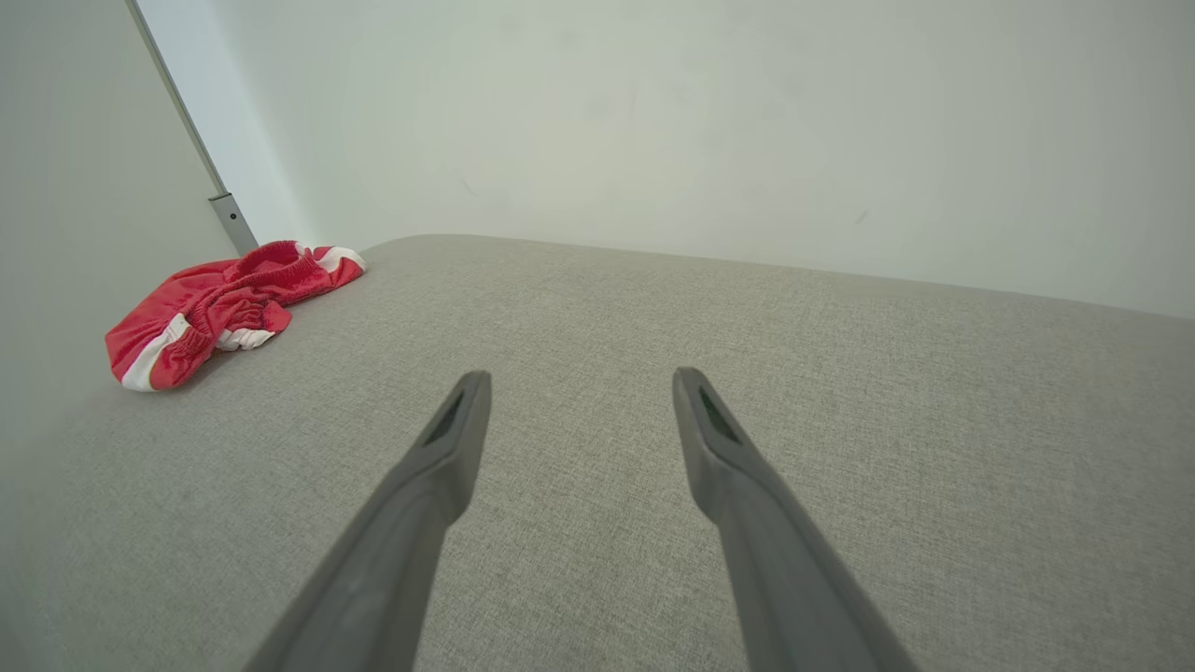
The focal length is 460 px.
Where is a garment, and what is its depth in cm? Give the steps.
Pixel: (219, 307)
Endpoints: (110, 362), (344, 248)
Apparent size = sqrt((344 - 110)^2 + (362 - 248)^2) = 260 px
True size ≈ 21.6 cm
Depth = focal length * true size / apparent size = 460 * 21.6 / 260 = 38.2 cm
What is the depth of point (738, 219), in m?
0.56
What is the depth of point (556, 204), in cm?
67.8
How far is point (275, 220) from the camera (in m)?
1.02
